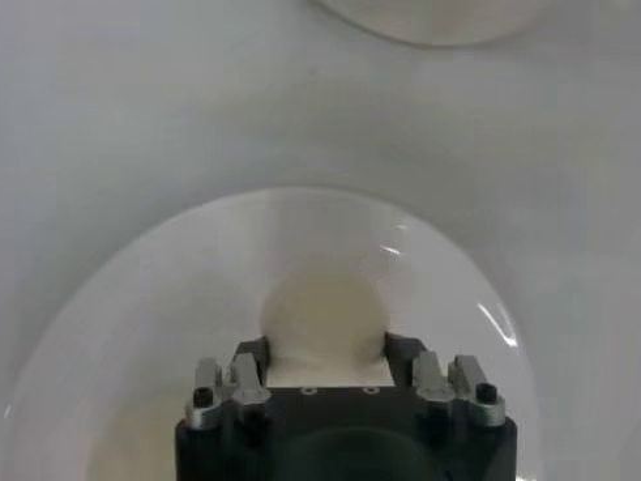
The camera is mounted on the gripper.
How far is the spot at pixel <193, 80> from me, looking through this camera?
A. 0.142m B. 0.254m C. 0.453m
B
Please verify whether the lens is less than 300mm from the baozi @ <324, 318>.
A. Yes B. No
A
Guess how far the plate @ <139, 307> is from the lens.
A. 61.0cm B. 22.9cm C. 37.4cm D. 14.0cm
B
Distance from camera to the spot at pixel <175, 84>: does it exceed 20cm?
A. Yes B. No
A
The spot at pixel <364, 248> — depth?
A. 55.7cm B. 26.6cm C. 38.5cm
B
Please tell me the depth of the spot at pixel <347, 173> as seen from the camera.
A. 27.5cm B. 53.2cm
A
